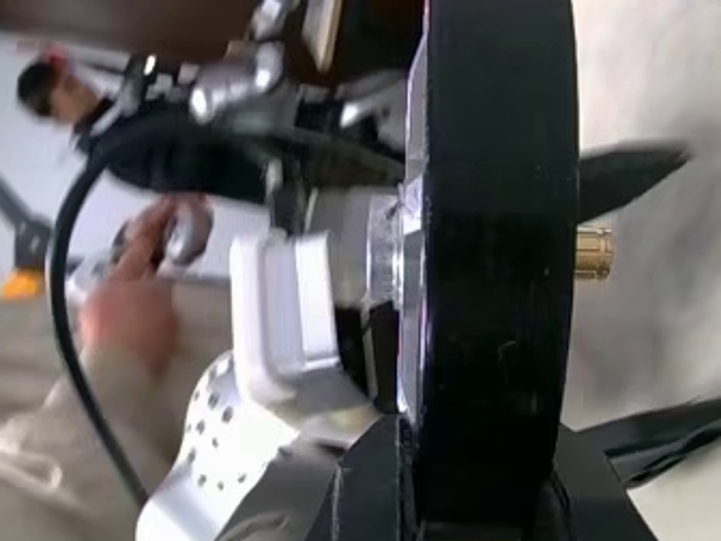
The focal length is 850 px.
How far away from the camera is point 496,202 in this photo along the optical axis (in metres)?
0.07

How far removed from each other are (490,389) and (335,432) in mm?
167

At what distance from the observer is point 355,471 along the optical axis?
0.278 feet

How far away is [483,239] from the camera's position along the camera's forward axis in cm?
7.3

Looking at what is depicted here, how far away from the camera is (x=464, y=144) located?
7.4 cm

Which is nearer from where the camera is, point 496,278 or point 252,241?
point 496,278

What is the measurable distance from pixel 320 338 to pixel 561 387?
0.13 metres

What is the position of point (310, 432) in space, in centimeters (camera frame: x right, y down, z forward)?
(-1.4, 4.6, 24.1)

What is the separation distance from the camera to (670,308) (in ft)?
0.83

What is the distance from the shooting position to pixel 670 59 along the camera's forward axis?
274mm

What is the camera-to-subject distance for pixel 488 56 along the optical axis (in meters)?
0.08

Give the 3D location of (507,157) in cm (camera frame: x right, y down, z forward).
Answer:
(1.3, -1.0, 7.4)

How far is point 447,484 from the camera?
0.08 metres

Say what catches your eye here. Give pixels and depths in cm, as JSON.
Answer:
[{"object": "rotor", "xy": [490, 211], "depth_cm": 7.3}]

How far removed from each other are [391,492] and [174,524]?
8.29 inches

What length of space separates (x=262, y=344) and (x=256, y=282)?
0.60 inches

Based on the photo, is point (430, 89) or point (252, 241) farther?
point (252, 241)
